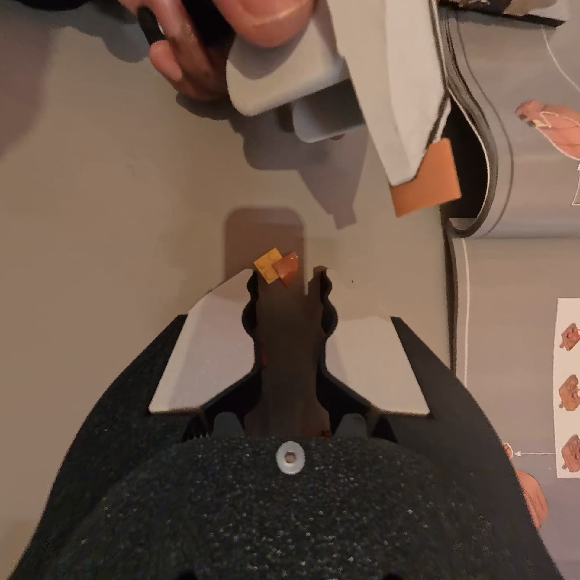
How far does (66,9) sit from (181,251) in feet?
0.57

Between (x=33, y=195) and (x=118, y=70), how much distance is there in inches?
3.73

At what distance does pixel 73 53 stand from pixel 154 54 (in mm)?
91

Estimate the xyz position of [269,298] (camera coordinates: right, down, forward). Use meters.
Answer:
(-0.012, 0.005, 0.147)

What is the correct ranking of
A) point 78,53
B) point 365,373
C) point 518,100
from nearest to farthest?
point 365,373
point 518,100
point 78,53

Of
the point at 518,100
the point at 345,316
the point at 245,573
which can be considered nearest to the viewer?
the point at 245,573

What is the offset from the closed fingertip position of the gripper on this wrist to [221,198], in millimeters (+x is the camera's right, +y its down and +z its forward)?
(-42, -47, 6)

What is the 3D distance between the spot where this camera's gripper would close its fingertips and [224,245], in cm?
4.4

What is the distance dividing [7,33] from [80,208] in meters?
0.12

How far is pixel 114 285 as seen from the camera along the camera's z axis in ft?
0.49

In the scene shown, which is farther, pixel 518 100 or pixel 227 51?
pixel 518 100

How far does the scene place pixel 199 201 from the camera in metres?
0.15

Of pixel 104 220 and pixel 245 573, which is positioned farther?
pixel 104 220

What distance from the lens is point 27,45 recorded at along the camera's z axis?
0.506 ft

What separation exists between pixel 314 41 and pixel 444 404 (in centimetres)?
10.1

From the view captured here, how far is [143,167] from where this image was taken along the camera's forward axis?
0.496 ft

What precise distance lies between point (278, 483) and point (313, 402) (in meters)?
0.10

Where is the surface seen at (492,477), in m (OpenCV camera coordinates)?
(0.042, 0.039, 0.051)

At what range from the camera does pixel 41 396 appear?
14.5 centimetres

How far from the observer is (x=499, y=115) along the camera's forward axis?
119 mm

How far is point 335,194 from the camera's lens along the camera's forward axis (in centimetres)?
15.0

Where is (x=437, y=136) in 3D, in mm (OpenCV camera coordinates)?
(42, -44, 69)

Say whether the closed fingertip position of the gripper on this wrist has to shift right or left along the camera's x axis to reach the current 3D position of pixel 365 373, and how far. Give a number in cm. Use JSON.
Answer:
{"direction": "right", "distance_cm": 2.3}

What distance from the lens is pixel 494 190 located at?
0.11 meters

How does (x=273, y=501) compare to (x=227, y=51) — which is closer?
(x=273, y=501)

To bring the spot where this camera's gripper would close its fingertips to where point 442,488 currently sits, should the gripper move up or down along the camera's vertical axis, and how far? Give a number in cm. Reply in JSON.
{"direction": "down", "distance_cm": 4.7}

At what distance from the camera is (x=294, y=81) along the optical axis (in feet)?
0.23
